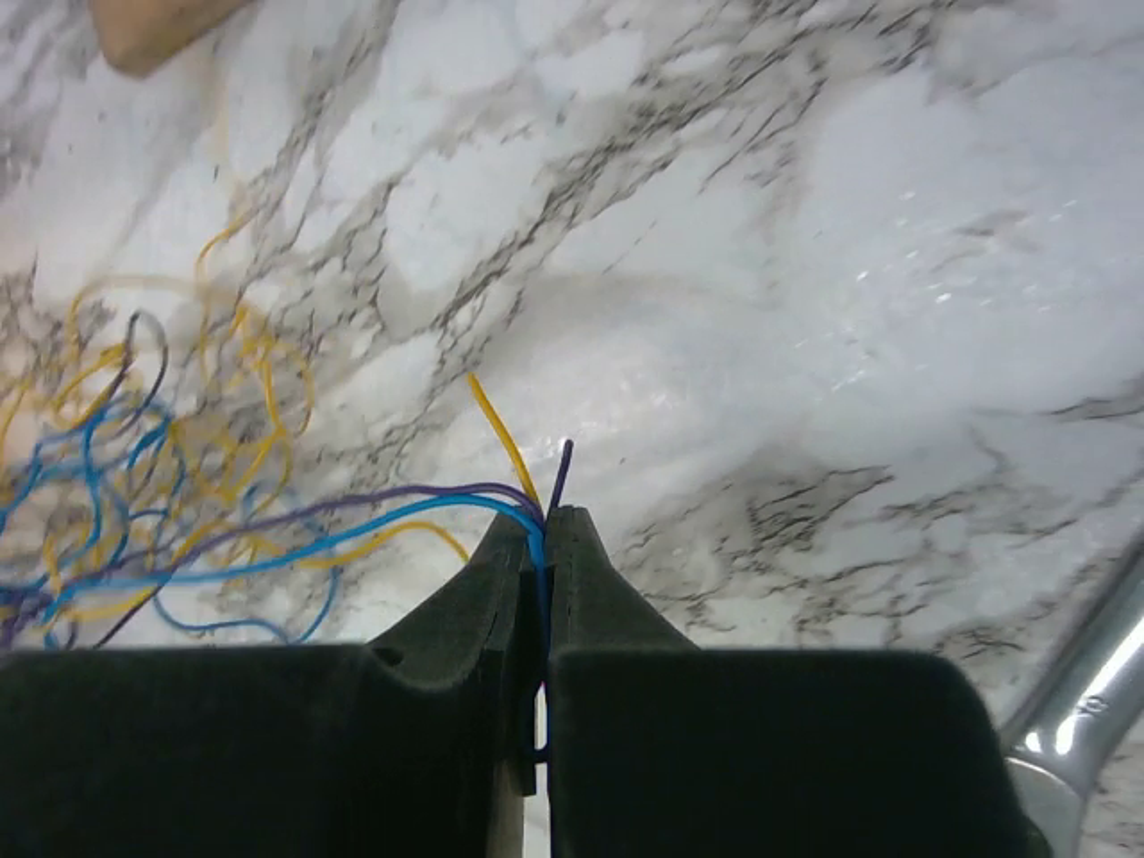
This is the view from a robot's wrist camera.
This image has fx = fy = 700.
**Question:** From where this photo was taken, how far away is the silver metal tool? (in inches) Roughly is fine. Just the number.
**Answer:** 7

